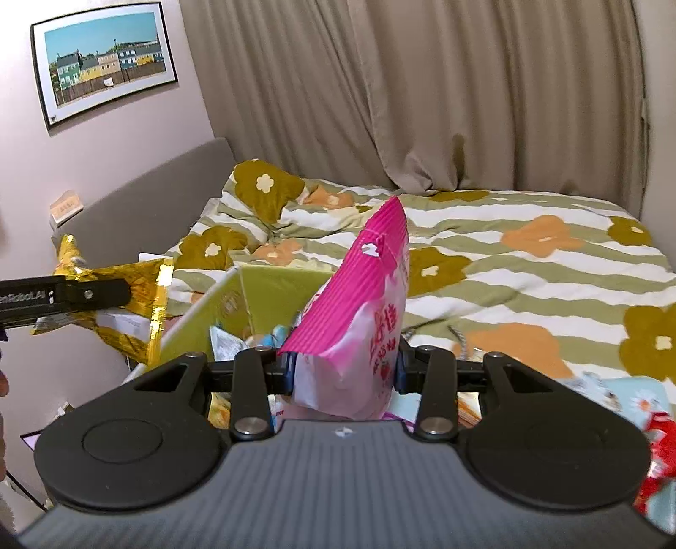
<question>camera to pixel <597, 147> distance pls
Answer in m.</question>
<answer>0.945 metres</answer>
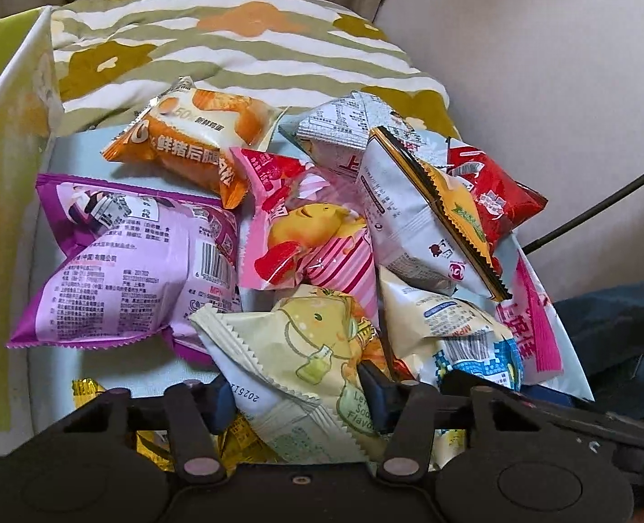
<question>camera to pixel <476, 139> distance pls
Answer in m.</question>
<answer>0.898 metres</answer>
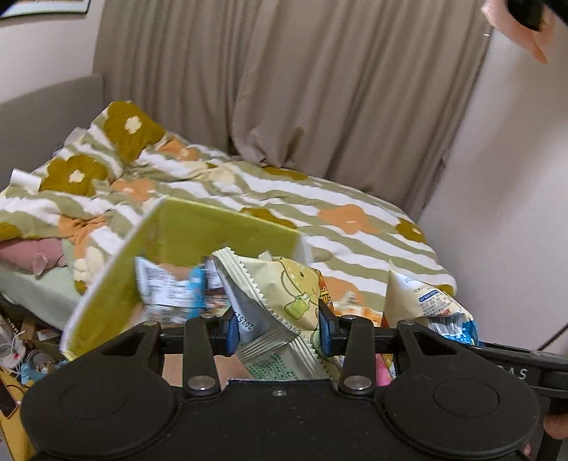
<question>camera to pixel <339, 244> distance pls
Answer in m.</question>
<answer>0.982 metres</answer>
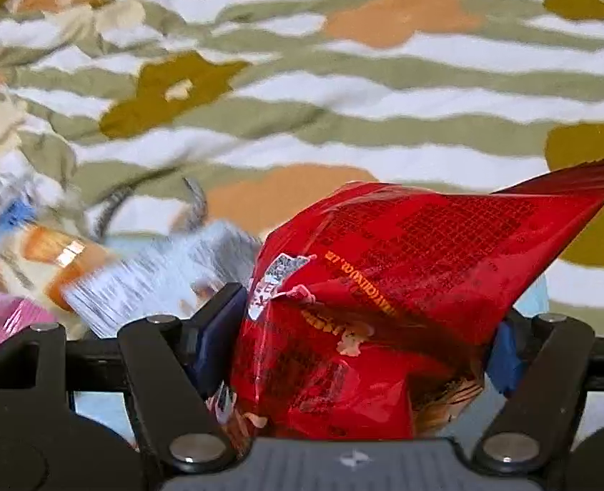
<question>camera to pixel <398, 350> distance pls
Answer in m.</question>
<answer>0.108 metres</answer>
